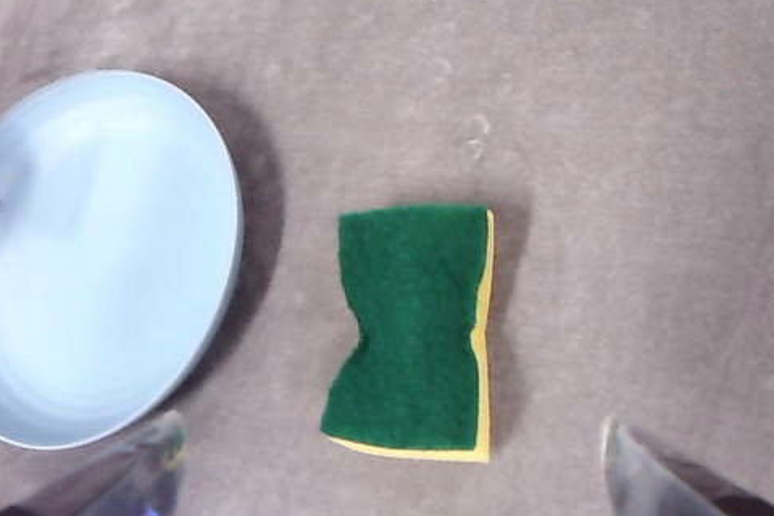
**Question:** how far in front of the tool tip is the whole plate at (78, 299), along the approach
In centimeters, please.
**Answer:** 25.6 centimeters.

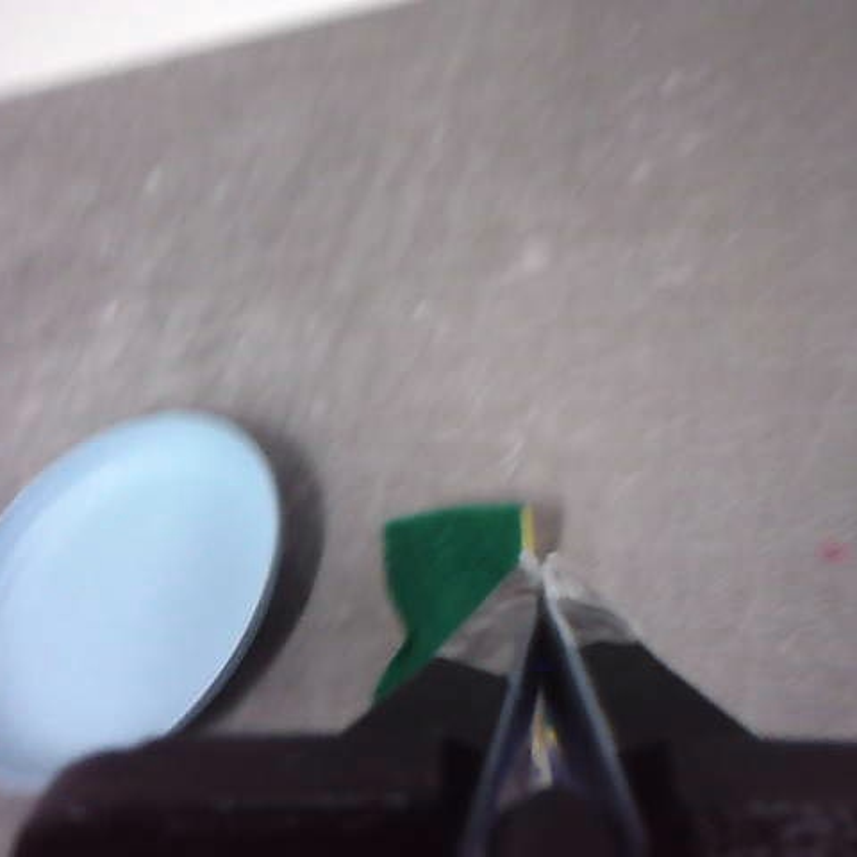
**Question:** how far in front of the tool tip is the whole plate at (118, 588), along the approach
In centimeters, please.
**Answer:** 25.5 centimeters.

